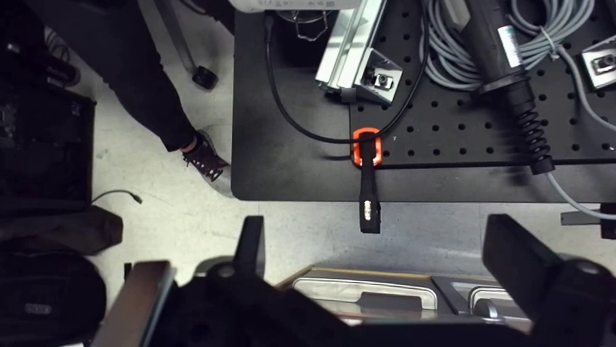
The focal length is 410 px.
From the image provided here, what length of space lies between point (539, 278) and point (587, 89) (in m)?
0.359

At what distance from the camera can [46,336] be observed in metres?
1.126

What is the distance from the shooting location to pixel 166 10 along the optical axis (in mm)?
1088

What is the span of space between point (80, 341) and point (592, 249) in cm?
145.9

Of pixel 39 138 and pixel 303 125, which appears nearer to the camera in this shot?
pixel 303 125

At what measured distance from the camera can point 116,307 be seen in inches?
3.74

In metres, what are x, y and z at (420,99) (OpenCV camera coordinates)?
(0.121, -0.079, 0.439)

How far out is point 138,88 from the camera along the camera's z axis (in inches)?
32.37

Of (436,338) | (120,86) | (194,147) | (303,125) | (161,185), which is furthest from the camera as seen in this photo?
(161,185)

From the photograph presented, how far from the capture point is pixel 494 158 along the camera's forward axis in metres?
0.417

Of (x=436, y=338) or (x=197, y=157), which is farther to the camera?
(x=197, y=157)

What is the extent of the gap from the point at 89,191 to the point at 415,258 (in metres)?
1.044

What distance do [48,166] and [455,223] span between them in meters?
1.172

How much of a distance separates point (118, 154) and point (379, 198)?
1.142 metres

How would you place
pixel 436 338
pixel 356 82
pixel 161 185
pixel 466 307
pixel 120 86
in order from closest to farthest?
pixel 436 338, pixel 356 82, pixel 466 307, pixel 120 86, pixel 161 185

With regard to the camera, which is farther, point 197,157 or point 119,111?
point 119,111

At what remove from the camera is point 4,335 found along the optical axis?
1031 millimetres

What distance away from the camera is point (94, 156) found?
1362 millimetres

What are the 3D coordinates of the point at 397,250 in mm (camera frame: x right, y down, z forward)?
(249, 215, 1133)

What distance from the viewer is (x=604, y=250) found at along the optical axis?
3.293 feet

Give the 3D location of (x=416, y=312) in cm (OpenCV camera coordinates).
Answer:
(17.9, 22.9, 66.9)

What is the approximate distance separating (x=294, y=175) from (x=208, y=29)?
1.013 metres

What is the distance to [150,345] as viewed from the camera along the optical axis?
85 millimetres
